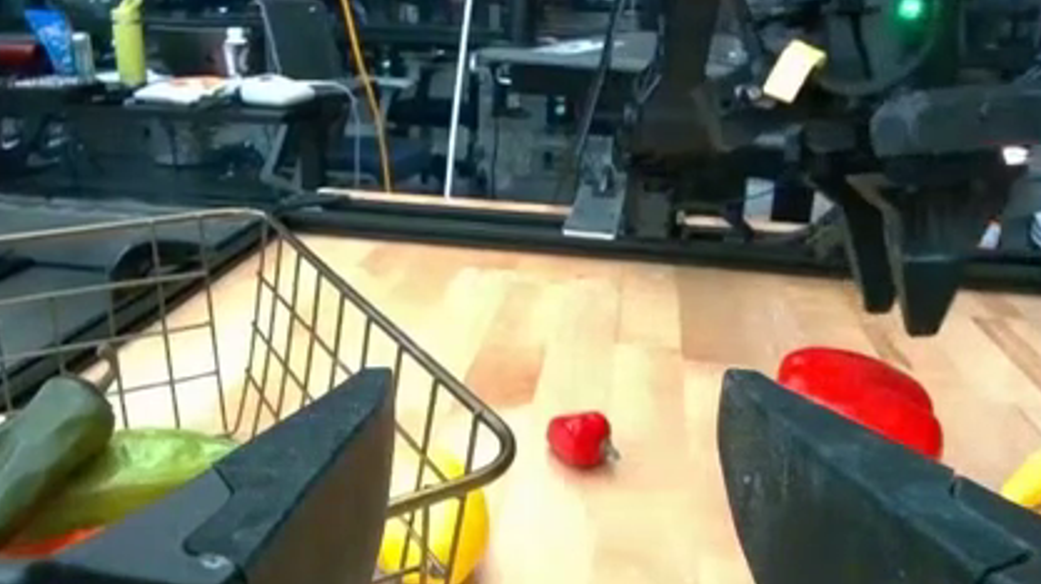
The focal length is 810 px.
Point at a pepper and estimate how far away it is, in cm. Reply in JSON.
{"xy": [580, 430], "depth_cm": 42.5}
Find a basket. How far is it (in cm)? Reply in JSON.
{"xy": [88, 315], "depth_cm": 57.5}
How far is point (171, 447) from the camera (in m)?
0.36
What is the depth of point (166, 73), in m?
2.26
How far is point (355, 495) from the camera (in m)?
0.09
